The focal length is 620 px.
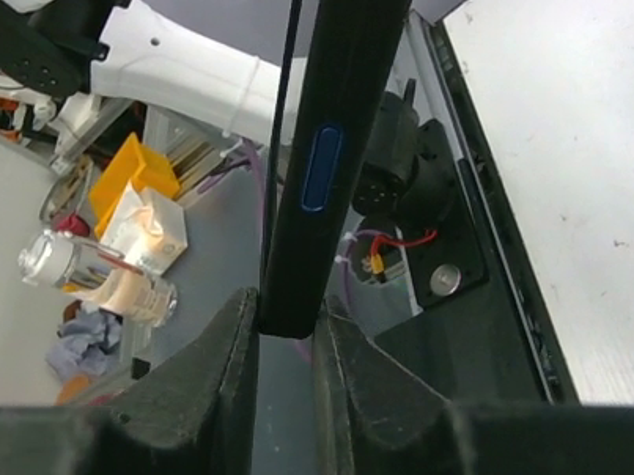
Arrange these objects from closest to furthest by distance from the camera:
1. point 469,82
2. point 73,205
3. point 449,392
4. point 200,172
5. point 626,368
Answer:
1. point 626,368
2. point 449,392
3. point 469,82
4. point 200,172
5. point 73,205

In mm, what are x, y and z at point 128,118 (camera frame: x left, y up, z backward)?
(428, 269, -1385)

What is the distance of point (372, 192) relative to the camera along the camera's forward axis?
51.8cm

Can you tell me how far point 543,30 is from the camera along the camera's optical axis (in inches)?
23.24

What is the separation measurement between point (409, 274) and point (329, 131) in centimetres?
48.6

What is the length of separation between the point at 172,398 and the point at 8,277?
290.7cm

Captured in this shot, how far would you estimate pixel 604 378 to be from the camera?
420 millimetres

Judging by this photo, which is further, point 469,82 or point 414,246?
point 469,82

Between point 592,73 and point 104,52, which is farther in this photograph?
point 592,73

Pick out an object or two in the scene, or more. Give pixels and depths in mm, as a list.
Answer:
- bottle (90,279): 777 mm
- yellow box (137,175): 938 mm
- phone (357,27): 86 mm

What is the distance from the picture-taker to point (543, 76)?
56.7cm

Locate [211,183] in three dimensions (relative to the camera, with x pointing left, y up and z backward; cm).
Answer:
(15.5, 8.0, -90.3)

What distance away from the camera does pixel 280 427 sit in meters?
0.61

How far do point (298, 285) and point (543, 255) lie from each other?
1.351ft

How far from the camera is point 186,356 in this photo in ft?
0.33

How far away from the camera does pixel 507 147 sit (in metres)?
0.56

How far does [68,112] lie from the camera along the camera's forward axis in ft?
4.57

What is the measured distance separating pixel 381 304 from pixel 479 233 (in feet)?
0.38
